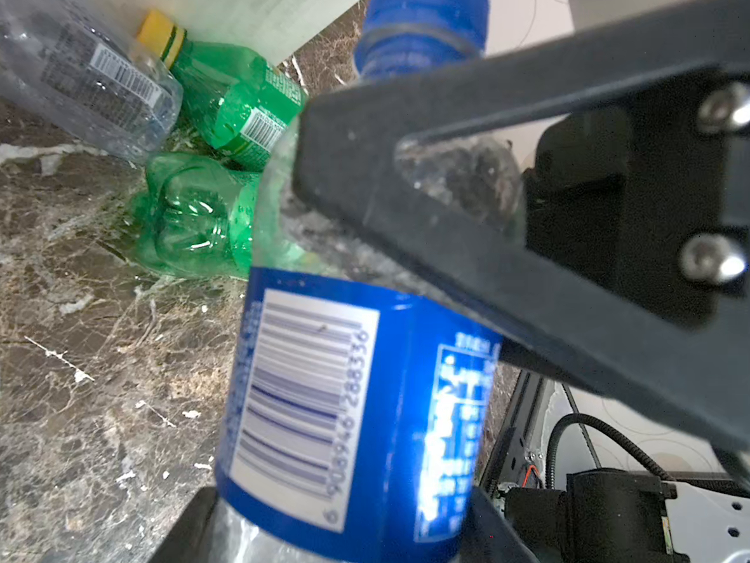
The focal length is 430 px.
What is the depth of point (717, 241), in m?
0.064
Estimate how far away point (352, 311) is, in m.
0.067
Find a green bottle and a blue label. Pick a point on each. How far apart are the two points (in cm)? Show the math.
Green bottle: at (242, 100), depth ≈ 25.1 cm
Blue label: at (364, 370), depth ≈ 6.6 cm
Difference in the image plane ≈ 12.3 cm
Depth difference = 25.1 - 6.6 = 18.5 cm
Straight-line distance = √(difference in the image plane² + depth difference²) = √(12.3² + 18.5²) = 22.2 cm
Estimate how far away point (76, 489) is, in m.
0.192
